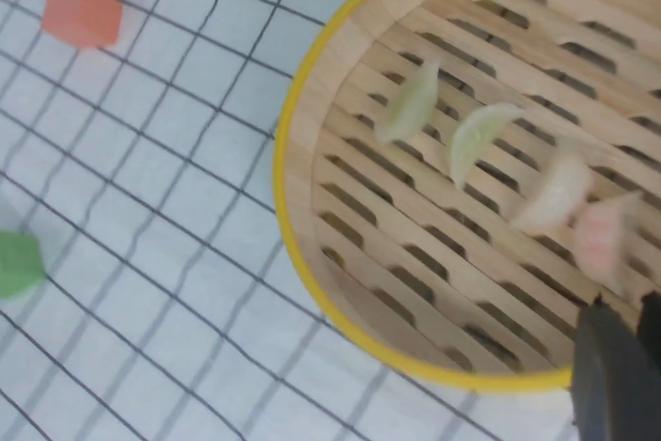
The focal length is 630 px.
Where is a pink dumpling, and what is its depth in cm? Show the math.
Position in the image: (599, 242)
Opposite edges: (574, 231), (624, 241)
Size in pixels = √((624 − 574)² + (241 − 231)²) = 51 px
True size ≈ 2.1 cm
Distance from the camera = focal length × true size ÷ size in pixels = 630 × 2.1 ÷ 51 = 25.9 cm
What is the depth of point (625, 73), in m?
0.290
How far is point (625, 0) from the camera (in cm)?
29.4
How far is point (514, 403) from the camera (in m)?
0.315
